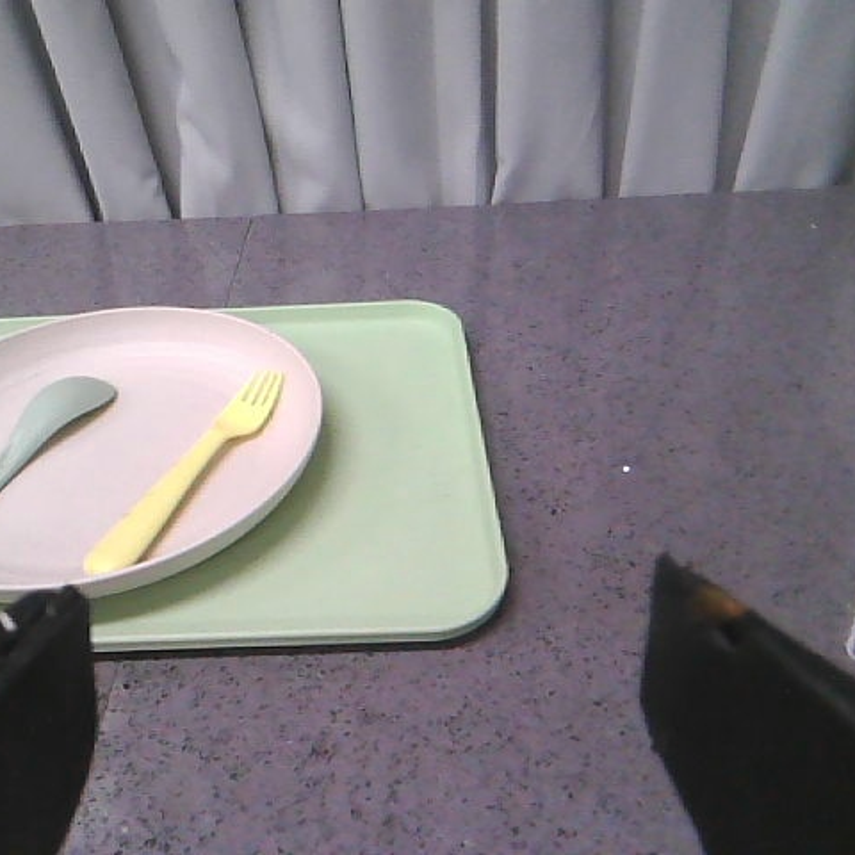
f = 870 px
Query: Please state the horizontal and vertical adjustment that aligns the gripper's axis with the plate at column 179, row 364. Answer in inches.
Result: Left 4.1 in / down 3.5 in.
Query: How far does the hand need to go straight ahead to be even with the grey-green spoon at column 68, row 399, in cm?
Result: 34.8 cm.
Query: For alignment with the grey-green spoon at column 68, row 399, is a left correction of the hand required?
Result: Yes.
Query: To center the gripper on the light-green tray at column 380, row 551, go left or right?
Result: Right.
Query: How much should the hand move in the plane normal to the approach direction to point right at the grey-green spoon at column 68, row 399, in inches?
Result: Left 6.1 in / down 3.6 in.
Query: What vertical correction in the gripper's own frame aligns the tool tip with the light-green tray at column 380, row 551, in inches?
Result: Down 5.0 in.
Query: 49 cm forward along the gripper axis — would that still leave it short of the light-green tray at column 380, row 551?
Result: No.
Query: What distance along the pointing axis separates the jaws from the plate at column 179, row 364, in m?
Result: 0.397 m.
